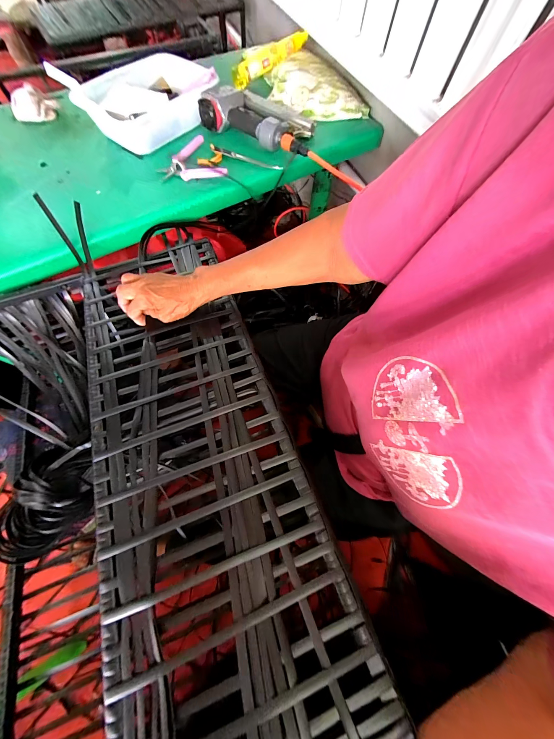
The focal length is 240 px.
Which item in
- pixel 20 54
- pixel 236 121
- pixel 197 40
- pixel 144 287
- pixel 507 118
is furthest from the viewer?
pixel 20 54

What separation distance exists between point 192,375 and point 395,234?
29.5 centimetres

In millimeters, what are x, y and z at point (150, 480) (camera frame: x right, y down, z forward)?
(-149, 132, 287)

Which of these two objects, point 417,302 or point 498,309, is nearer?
point 498,309

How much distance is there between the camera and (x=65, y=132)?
571mm

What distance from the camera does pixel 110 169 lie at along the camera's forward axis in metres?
0.508

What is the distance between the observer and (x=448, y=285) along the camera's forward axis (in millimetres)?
194

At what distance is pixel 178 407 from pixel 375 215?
0.318 metres

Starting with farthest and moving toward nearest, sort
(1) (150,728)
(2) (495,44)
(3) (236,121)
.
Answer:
(3) (236,121) > (2) (495,44) > (1) (150,728)

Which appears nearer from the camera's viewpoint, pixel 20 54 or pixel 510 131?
pixel 510 131

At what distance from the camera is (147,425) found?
0.322m

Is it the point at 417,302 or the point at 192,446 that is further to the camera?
the point at 192,446

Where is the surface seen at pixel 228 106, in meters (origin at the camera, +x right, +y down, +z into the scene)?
(-0.112, -0.613, 0.565)

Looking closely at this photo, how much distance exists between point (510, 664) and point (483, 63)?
80.1 centimetres

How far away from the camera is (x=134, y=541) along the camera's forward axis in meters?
0.260

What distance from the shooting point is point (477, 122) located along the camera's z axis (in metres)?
0.142

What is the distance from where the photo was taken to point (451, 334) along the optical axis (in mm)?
175

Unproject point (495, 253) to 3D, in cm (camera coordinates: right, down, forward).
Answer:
(14.1, -7.4, 15.5)

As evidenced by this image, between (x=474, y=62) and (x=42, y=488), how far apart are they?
0.982 m

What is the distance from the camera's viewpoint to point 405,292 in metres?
0.237

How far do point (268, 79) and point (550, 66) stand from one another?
0.850m

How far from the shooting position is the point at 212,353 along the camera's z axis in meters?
0.365

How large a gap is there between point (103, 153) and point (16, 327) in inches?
16.39
